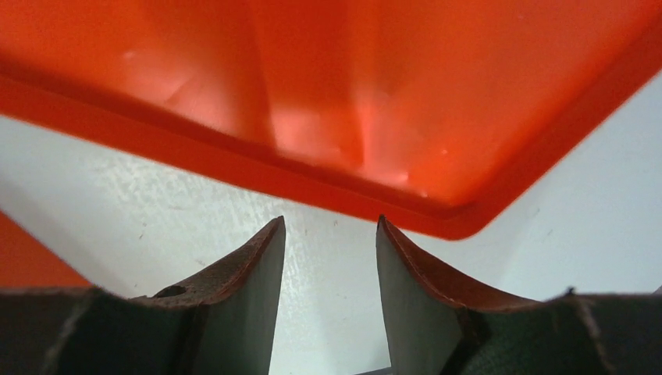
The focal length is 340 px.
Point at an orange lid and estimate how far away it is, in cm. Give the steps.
Pixel: (368, 108)
Opposite edges: (23, 119), (603, 119)
Apparent size = 603 − 23 = 580 px
True size ≈ 21.9 cm
Depth = focal length × true size ÷ apparent size = 340 × 21.9 ÷ 580 = 12.8 cm
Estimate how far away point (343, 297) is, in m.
0.229
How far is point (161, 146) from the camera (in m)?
0.124
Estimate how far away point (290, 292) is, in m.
0.213
